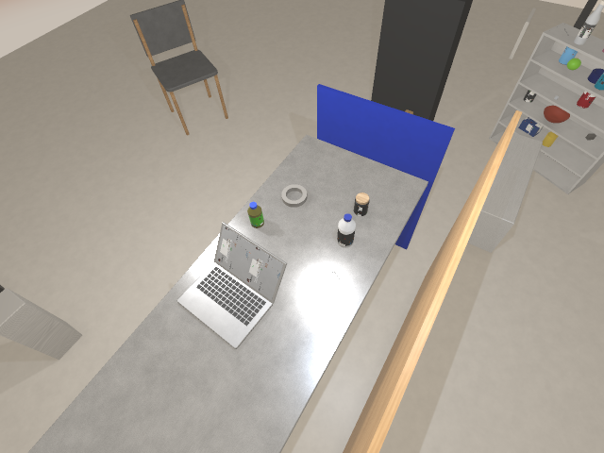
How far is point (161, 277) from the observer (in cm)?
232.1

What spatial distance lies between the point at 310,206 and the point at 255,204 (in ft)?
0.894

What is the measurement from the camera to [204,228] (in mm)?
2529

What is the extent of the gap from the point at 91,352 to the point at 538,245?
287.3cm

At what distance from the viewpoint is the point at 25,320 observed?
5.726 feet

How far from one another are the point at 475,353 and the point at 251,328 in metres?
1.387

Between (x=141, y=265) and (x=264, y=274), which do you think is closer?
(x=264, y=274)

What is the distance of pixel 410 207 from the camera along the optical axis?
1563mm

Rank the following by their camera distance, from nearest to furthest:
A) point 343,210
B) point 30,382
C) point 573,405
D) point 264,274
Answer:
point 264,274
point 343,210
point 573,405
point 30,382

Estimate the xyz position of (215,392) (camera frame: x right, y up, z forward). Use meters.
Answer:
(-0.285, -0.547, 1.169)

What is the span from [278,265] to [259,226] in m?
0.320

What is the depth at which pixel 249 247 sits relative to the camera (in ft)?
4.282

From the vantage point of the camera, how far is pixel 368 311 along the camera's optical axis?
2133 millimetres

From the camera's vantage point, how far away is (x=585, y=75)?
7.283 ft

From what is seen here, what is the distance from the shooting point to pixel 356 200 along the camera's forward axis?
4.865 feet

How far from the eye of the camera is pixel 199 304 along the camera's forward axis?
1.333 metres

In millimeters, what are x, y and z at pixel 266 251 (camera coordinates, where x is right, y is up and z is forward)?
(-127, -90, 1267)

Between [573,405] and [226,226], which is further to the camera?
[573,405]

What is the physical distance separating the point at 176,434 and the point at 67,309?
1562mm

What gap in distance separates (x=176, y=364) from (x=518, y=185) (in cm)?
216.0

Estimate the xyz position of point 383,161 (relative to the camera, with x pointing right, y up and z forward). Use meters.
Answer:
(0.436, 0.345, 1.888)

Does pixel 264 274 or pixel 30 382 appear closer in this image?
pixel 264 274

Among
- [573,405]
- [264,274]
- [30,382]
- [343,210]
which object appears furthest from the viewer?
[30,382]
